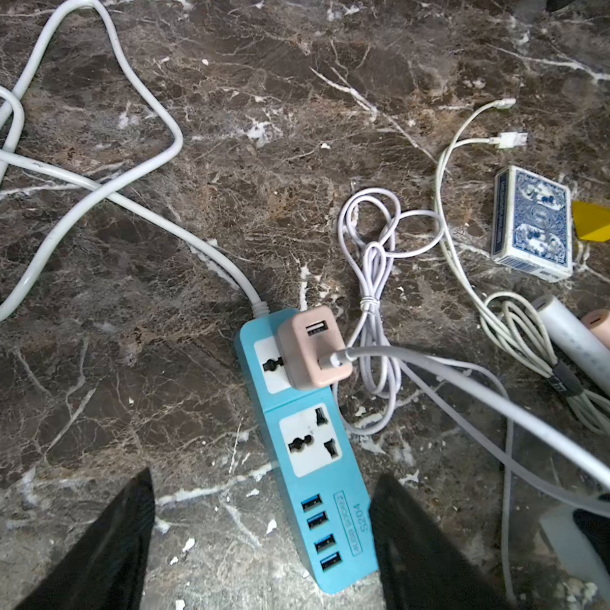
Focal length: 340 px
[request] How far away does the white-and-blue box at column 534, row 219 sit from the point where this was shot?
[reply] It's about 31.4 centimetres away.
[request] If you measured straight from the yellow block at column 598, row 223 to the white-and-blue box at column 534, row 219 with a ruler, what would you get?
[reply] That's roughly 7.1 centimetres.
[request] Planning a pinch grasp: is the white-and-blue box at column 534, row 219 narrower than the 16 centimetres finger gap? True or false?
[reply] True
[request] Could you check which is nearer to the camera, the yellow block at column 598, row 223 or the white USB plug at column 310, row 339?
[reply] The nearer one is the white USB plug.
